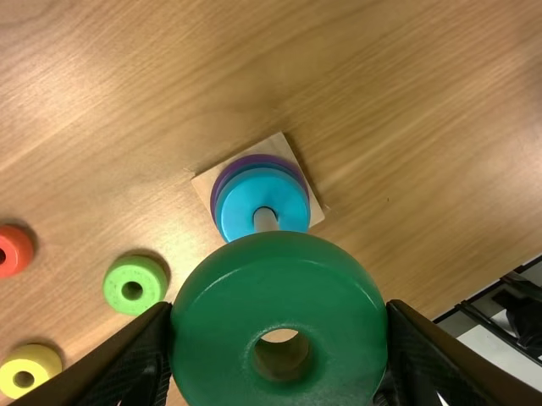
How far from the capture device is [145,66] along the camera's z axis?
0.857 ft

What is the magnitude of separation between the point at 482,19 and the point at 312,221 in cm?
22.6

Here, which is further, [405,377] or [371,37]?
[371,37]

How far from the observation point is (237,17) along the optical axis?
26.0cm

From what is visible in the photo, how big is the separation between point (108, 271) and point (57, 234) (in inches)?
2.21

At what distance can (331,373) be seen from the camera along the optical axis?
8.6 centimetres

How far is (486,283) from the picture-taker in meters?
0.34

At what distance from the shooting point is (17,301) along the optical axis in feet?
0.96

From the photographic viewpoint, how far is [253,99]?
0.28 meters

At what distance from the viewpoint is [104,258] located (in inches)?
11.50

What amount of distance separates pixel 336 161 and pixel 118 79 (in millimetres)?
192

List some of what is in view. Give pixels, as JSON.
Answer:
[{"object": "light green ring", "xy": [115, 282]}, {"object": "dark blue ring", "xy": [255, 165]}, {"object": "dark green ring", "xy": [279, 279]}]

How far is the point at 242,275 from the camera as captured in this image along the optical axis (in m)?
0.08

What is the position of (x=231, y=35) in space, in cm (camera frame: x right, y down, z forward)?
(-3.4, -13.3, 26.3)

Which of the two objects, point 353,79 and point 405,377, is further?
point 353,79

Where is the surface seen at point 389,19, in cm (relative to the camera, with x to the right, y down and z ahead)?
(9.6, -15.2, 27.3)

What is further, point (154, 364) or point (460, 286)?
point (460, 286)

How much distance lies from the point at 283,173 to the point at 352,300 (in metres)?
0.15
